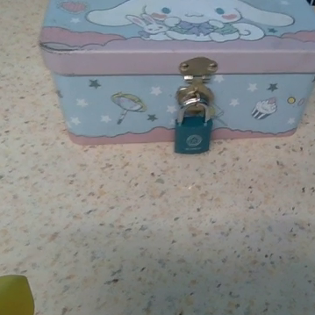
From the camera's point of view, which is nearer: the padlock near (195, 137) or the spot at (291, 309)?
spot at (291, 309)

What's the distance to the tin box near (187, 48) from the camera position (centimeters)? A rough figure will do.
19

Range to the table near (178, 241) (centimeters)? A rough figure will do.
19

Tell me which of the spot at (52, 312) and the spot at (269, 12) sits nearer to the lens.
spot at (52, 312)

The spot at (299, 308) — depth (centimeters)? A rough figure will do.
17

